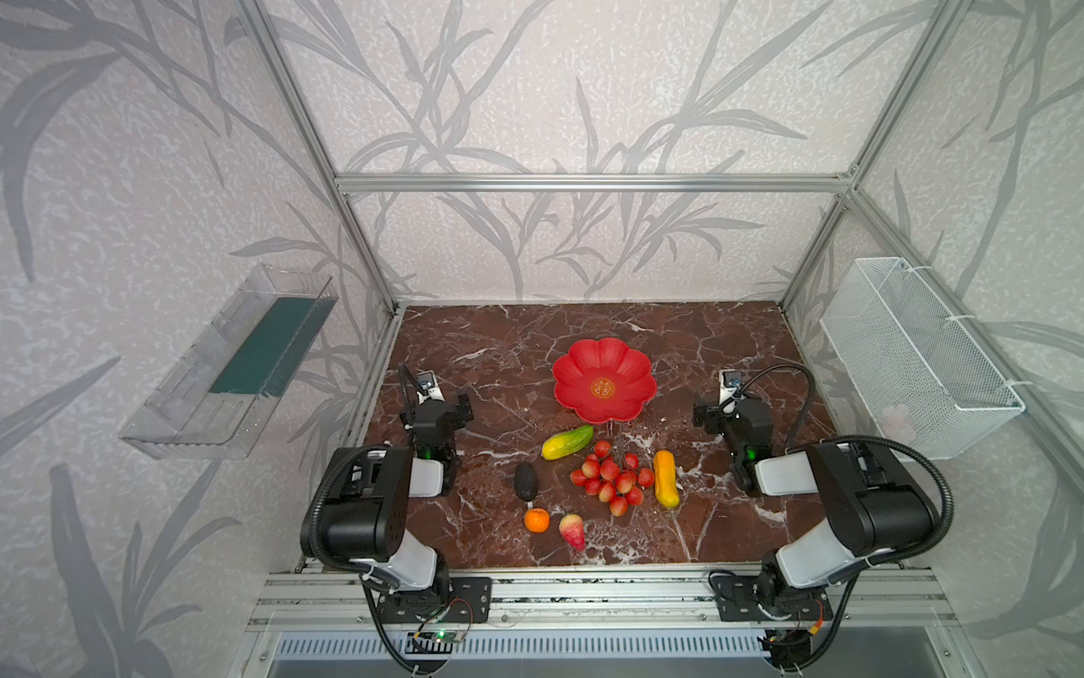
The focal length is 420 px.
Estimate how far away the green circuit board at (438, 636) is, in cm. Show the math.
True size ≈ 8.5 cm
Edge pixels: (414, 636), (463, 636)
Size in pixels = 463 - 414 = 49 px
Distance from the camera = focal length × true size / size in pixels = 420 × 8.5 / 49 = 72.9 cm
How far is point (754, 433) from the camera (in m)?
0.732
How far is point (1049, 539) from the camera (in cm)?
60.1
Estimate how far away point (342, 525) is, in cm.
45.3
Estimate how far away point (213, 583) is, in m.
0.671
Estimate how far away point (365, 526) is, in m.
0.453
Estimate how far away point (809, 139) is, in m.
0.912
